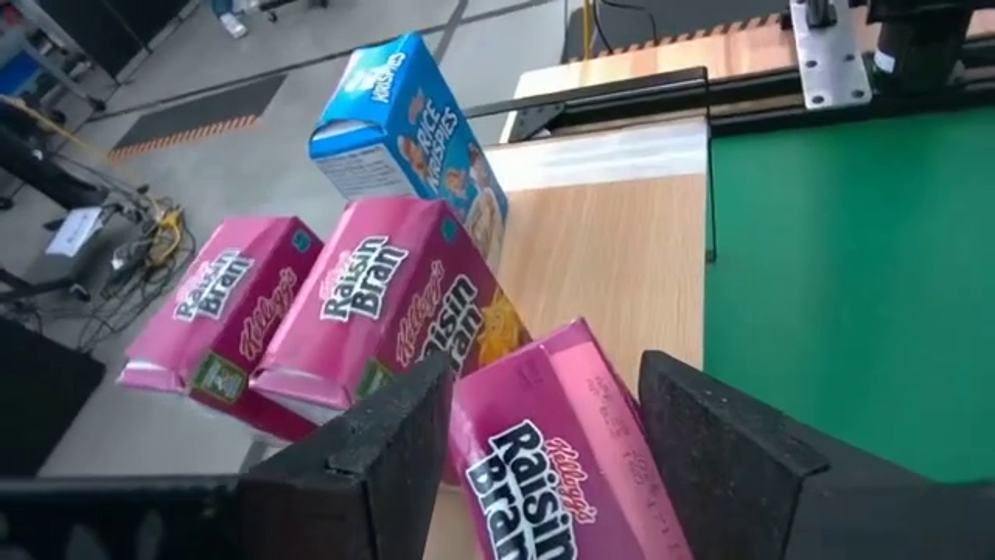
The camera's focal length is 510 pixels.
Question: In the approach direction, what's the distance between the fingertips and the pink Raisin Bran cereal box at pixel (195, 352), in cm?
Answer: 3.3

Question: Should the end effector go left or right so it's aligned with the pink Raisin Bran cereal box at pixel (195, 352)?
Answer: left

